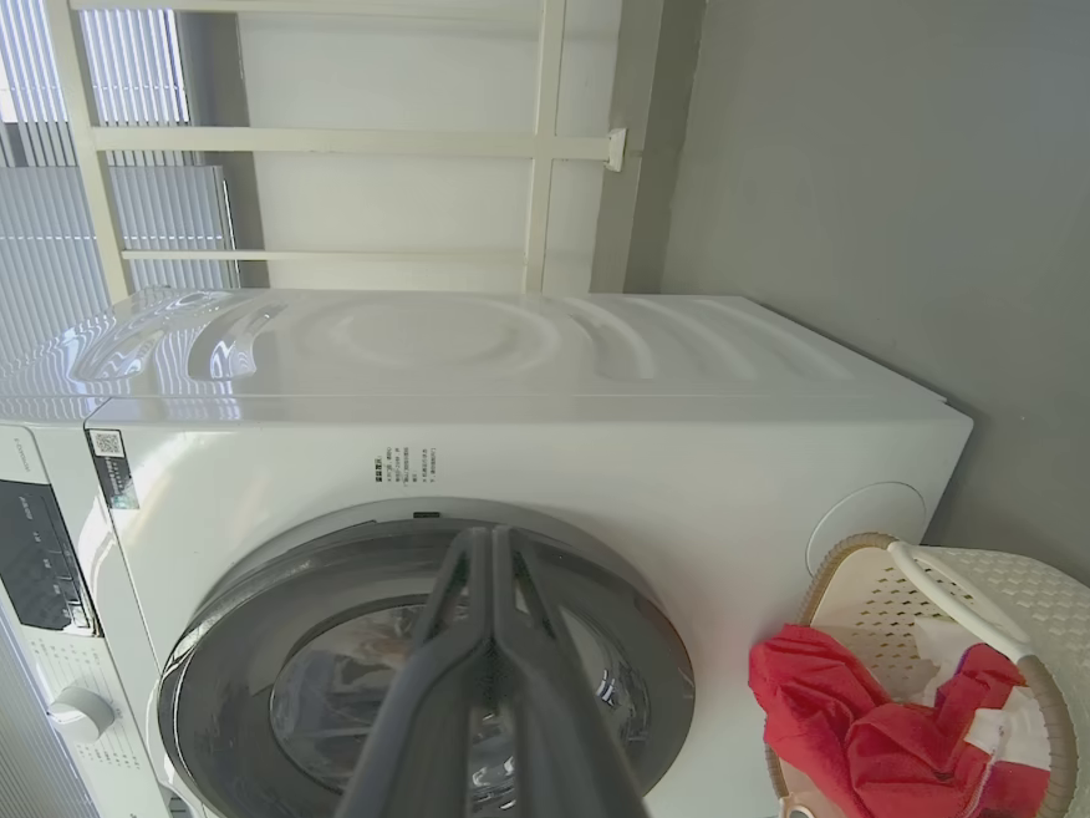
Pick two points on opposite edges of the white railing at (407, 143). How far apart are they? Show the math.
Real size ≈ 83.5 cm
Endpoints: (75, 151), (624, 138)
Size in pixels = sqrt((624 - 75)^2 + (151 - 138)^2) = 549 px
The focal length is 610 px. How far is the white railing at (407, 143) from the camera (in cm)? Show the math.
Distance from the camera = focal length * real size / size in pixels = 610 * 83.5 / 549 = 92.8 cm
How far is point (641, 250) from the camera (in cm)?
100.1
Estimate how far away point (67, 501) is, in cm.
42.8
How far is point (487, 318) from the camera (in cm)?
58.8
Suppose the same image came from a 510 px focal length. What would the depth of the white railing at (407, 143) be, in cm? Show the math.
Distance from the camera = focal length * real size / size in pixels = 510 * 83.5 / 549 = 77.6 cm
